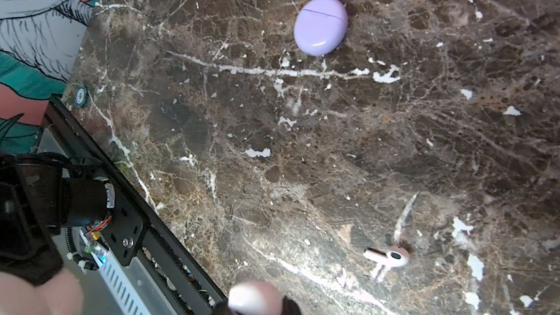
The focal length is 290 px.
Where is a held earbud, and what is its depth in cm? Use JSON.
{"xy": [252, 305], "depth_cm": 8.4}
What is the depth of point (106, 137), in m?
0.475
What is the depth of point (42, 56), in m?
0.575
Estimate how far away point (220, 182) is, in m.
0.330
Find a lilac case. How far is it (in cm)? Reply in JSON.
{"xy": [321, 25], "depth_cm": 26.1}
